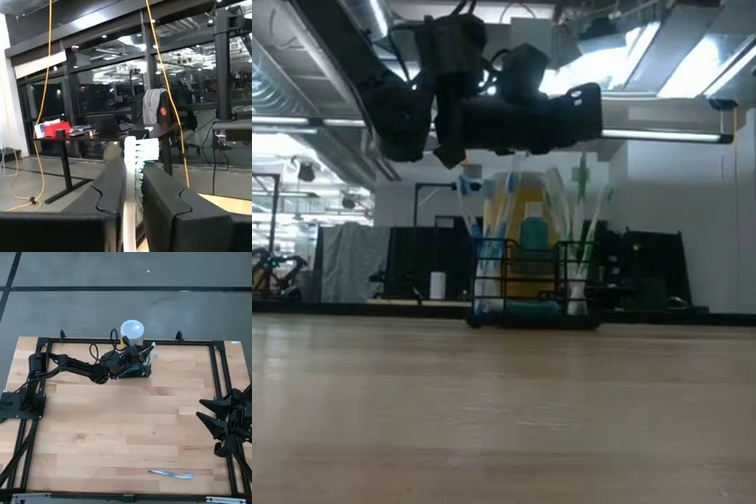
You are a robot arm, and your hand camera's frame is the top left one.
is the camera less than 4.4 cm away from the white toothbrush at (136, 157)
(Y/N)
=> N
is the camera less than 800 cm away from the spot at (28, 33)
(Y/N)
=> Y
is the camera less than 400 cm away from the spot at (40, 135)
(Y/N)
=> Y
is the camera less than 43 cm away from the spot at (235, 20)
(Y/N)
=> N
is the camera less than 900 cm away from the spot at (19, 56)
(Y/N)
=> Y
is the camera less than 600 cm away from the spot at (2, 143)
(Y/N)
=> Y
